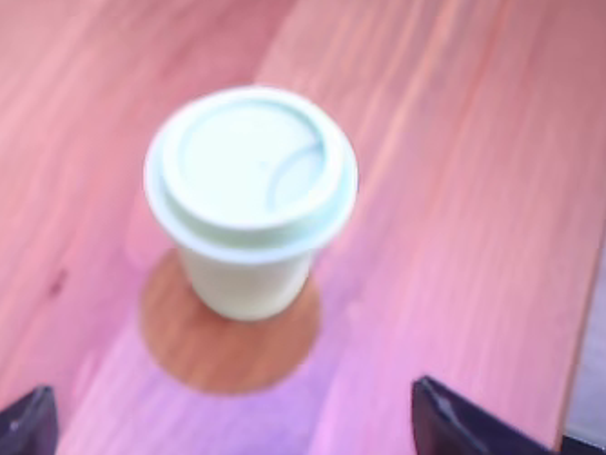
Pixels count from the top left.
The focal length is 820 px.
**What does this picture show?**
A blurry view of a pale cup with a lid standing on a round brown coaster on a wooden table.

**Please tell me the depth of point [57, 191] as seen from the camera. Use meters.**
Around 0.18 m.

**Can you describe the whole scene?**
A pale, lidded cup stands on a round brown coaster on a wooden tabletop that looks pinkish, with a purple tint near the bottom. Dark gripper tips show at the bottom left and bottom right, and the table's edge runs down the right side. The whole image is blurry.

**Depth difference? point [249, 67] vs. the point at [247, 198]. Use meters.**
Around 0.07 m, I think.

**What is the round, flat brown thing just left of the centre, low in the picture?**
It looks like a round brown coaster lying flat on the wood.

**If I'm looking through this camera, how far away is point [189, 412]? Use meters.**
Somewhere near 0.16 m.

**Which is at less depth: point [487, 254] or point [447, 66]?**
Point [487, 254] sits closer.

